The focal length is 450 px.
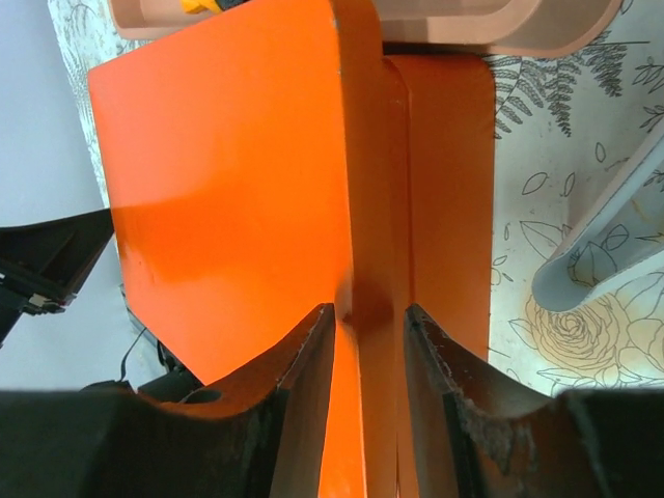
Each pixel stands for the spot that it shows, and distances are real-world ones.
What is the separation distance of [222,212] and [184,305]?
0.101 meters

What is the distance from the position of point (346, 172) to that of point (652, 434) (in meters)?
0.106

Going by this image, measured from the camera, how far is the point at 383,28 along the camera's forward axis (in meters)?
0.150

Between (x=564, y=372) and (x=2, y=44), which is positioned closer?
(x=564, y=372)

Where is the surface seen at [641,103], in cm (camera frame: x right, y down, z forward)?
(9.4, -4.5, 12.8)

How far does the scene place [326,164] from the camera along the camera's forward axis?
134 millimetres

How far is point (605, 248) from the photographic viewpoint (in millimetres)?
149

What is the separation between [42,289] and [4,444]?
1.233ft

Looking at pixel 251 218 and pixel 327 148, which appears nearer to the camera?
pixel 327 148

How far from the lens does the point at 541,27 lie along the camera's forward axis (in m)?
0.119

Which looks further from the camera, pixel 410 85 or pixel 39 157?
pixel 39 157

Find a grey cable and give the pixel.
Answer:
(634,174)

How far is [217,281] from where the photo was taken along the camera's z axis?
22.6 cm

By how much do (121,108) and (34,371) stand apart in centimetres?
66.4

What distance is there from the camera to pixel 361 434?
0.148 m

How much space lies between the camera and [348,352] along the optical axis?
5.67 inches

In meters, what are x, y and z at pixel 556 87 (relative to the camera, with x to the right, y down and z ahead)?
(0.077, -0.055, 0.147)

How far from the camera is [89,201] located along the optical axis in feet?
2.482
